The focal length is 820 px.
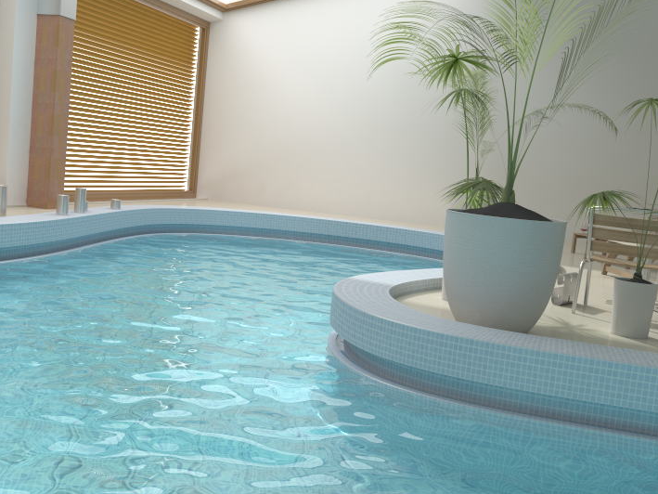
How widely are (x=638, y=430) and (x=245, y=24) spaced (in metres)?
11.3

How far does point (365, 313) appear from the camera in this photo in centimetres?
438

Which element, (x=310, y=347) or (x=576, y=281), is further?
(x=576, y=281)

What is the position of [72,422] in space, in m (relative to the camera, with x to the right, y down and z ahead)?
(-1.00, 0.69, 3.18)

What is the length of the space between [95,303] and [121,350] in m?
1.30

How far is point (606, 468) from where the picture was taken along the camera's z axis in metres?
3.33

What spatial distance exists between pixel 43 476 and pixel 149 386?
1.13 metres

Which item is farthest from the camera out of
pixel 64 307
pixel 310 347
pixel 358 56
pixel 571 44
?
pixel 358 56

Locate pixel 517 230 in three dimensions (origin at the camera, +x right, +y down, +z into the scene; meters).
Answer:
(0.98, -0.08, 4.33)

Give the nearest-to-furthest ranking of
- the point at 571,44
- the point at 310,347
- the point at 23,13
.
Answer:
the point at 310,347
the point at 23,13
the point at 571,44

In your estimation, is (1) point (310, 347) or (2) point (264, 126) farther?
(2) point (264, 126)

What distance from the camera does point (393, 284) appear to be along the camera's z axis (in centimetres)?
550

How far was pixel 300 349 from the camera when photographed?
15.8ft

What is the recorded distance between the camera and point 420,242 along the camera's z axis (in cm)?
1064

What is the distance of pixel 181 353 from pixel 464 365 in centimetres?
153

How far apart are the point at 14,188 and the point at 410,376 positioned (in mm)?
6504

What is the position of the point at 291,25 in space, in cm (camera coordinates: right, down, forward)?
(-61, -365, 1355)

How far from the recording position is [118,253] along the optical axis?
812cm

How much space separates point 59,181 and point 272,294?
4.12 metres

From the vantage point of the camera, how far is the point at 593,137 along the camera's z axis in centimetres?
1235

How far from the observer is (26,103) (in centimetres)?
924

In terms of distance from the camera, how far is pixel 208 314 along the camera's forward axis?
18.3 ft
